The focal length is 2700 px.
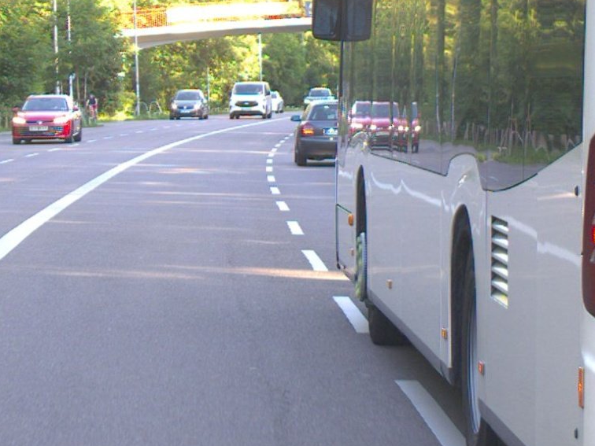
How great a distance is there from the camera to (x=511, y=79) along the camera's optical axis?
9.96m

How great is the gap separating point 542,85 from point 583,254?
113 cm

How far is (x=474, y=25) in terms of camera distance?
1148cm

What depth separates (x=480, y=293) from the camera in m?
11.0

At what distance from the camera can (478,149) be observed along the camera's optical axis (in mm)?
11142

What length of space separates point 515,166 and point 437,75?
3.73m

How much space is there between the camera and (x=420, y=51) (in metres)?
14.1

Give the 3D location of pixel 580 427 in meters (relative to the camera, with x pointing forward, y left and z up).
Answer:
(8.17, -0.84, -0.61)

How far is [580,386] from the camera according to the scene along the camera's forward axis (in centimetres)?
814

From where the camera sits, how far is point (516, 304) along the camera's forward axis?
999cm

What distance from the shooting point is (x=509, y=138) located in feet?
32.9

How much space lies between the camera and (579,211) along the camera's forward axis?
25.1 ft

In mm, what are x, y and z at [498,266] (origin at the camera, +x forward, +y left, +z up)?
(10425, -771, -163)

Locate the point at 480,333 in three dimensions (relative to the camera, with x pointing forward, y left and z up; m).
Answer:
(10.89, -0.73, -0.44)
